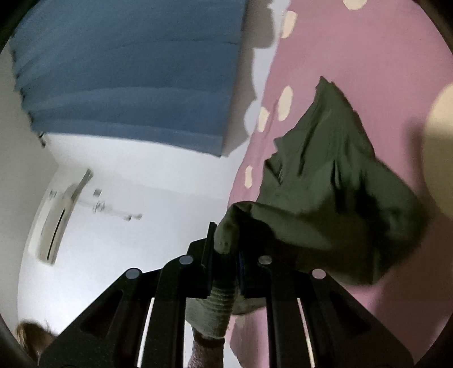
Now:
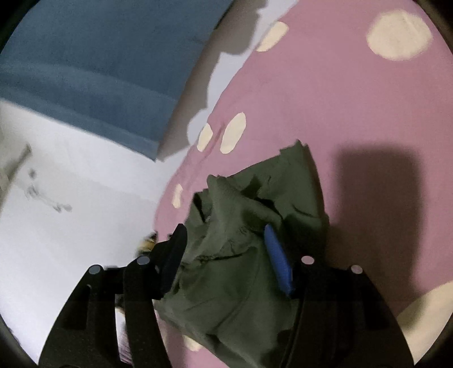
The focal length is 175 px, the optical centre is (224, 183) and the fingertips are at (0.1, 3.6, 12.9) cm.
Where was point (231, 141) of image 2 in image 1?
[286, 108]
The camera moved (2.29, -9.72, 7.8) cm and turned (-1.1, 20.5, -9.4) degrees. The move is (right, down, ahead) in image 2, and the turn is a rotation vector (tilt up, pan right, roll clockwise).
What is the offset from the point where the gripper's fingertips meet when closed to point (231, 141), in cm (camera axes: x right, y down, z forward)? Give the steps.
Same point in image 1: (286, 108)
Lens distortion: too large to triangulate
Depth: about 35.9 cm
Right of the camera = (x - centre x) * depth / focal length = (231 - 224) * 35.9 / 175 = 1.4 cm
Down from the camera = (y - centre y) * depth / focal length = (141 - 183) * 35.9 / 175 = -8.6 cm
From the fingertips = (right, down, depth) - fingertips = (1.4, -8.6, 35.9) - (0.1, 3.6, 12.9) = (1.3, -12.2, 23.0) cm
Between the fingers? no
